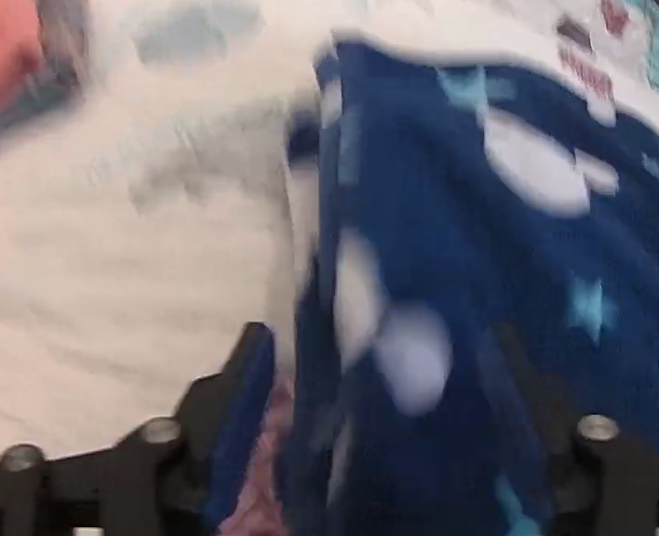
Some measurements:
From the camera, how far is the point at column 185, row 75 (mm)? The camera is 333 millimetres from the point at column 185, row 75.
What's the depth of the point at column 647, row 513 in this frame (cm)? I'd say 5.4 centimetres.
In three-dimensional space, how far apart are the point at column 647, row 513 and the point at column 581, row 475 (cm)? Close to 1.5 centimetres.
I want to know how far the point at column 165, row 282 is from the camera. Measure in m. Estimated at 0.218 metres.
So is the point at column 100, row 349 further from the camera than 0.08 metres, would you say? yes
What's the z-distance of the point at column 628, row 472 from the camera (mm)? It's roughly 62 millimetres from the lens.
